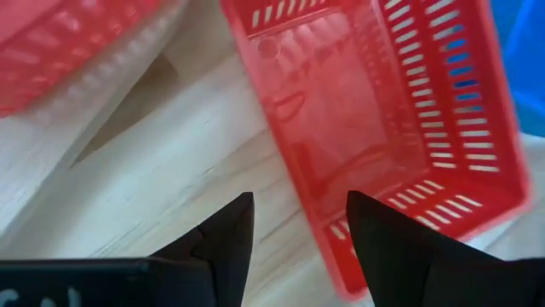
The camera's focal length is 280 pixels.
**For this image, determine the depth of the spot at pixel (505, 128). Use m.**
0.136 m

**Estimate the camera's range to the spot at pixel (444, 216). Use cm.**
15.5 cm

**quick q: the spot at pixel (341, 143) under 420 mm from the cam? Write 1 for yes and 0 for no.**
1

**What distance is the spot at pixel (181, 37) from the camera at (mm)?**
153 mm

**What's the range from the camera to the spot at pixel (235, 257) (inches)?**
3.0 in

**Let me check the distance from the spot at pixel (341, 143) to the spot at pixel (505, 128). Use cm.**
8.3 cm

